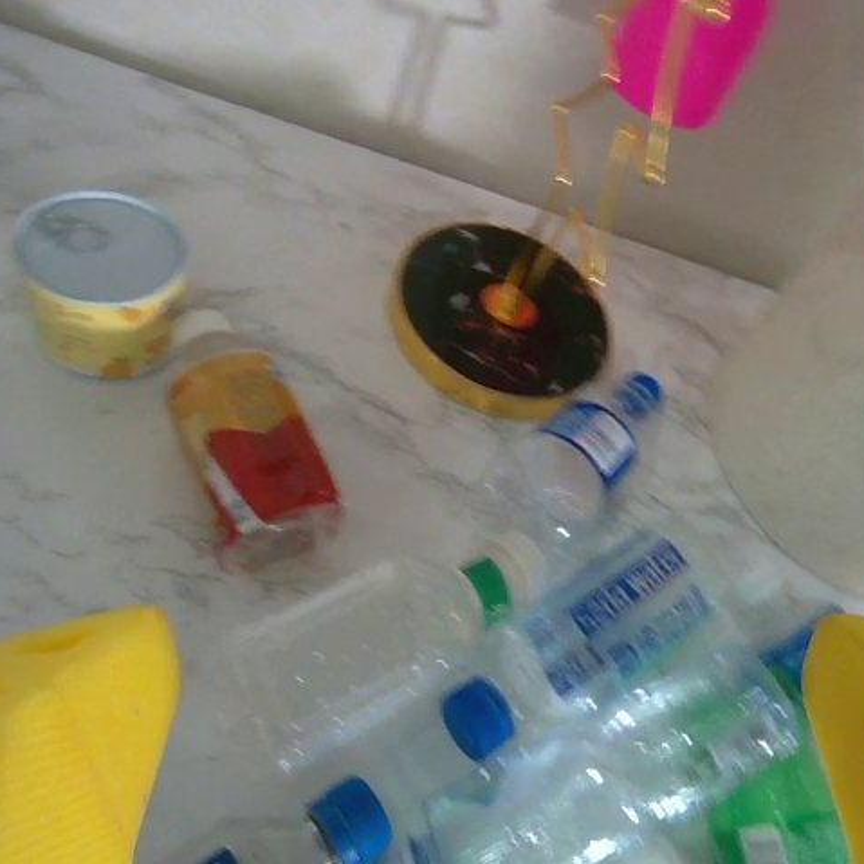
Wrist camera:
Input: Seen from the camera, to align the gripper with the ridged white cap at [202, 321], should I move the ridged white cap at [202, 321] left or right?
Output: Right
Input: Sliding the ridged white cap at [202, 321] straight sideways out of the frame, which way is the longer trip, left or right?
Output: Right
